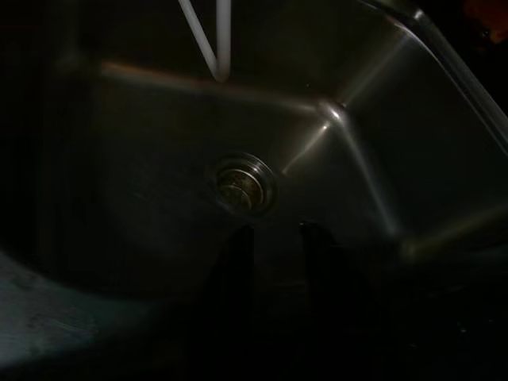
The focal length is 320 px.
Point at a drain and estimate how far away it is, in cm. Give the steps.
Position in the image: (242, 182)
Opposite edges: (232, 155), (256, 214)
Size in pixels = sqrt((256 - 232)**2 + (214 - 155)**2) = 64 px
Real size ~ 9.0 cm
Distance = focal length * real size / size in pixels = 320 * 9.0 / 64 = 45.0 cm
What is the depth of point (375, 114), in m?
0.501
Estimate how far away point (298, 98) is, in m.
0.526
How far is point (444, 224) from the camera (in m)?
0.427
